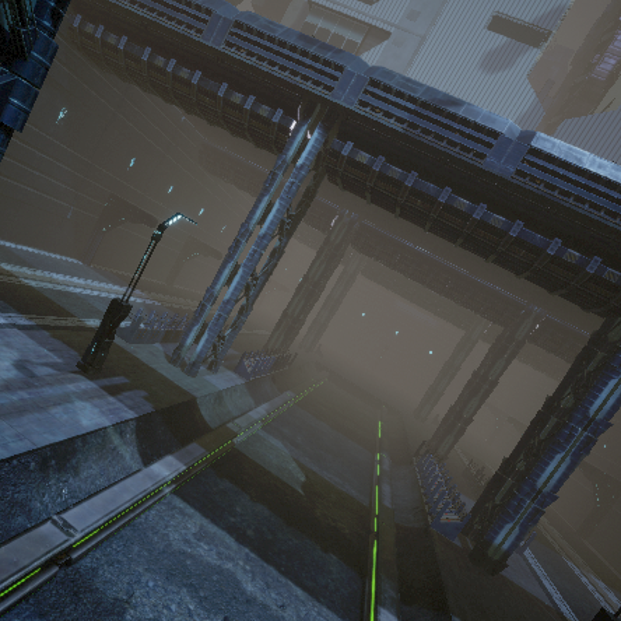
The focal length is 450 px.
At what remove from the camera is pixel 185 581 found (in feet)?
29.0

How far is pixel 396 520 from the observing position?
18.7 meters

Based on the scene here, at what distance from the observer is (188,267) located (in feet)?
143

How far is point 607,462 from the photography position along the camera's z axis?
37.9 meters

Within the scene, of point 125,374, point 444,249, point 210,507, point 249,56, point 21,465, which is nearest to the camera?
point 21,465

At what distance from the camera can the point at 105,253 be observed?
30.9 m

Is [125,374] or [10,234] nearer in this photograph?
[125,374]

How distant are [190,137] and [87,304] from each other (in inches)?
717

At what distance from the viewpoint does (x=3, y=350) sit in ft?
37.3

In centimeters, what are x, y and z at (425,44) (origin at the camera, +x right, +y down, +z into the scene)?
(979, -2325, 4333)

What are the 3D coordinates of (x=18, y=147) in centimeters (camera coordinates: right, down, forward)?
(-1415, -785, 2081)

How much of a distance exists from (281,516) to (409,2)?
4613cm

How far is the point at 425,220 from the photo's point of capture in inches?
726

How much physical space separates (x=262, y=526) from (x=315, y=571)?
6.24 feet

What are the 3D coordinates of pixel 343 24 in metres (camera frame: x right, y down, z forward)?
(2.70, -26.58, 45.22)

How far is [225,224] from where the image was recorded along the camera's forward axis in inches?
1829

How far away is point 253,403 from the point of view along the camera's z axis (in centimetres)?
2320

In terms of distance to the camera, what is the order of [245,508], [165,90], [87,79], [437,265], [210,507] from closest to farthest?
[210,507], [245,508], [165,90], [87,79], [437,265]

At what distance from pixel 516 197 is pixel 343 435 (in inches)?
668

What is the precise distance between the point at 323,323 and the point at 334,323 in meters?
29.0

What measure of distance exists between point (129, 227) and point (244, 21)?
58.1ft

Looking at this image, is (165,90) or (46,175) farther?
(46,175)

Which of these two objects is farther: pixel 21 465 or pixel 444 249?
pixel 444 249
